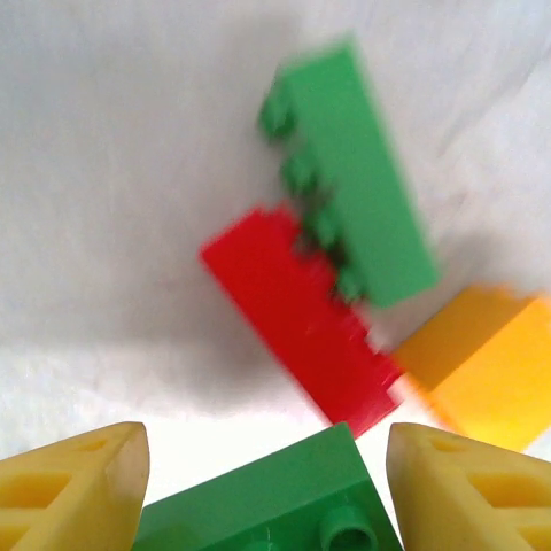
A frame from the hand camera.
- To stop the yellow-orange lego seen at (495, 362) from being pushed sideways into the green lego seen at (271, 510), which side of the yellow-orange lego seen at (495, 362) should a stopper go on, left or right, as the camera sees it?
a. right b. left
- b
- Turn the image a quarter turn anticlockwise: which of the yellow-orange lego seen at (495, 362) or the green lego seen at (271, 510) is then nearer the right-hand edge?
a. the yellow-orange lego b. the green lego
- b
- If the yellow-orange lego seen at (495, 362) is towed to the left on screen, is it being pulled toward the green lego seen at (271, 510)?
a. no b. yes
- b
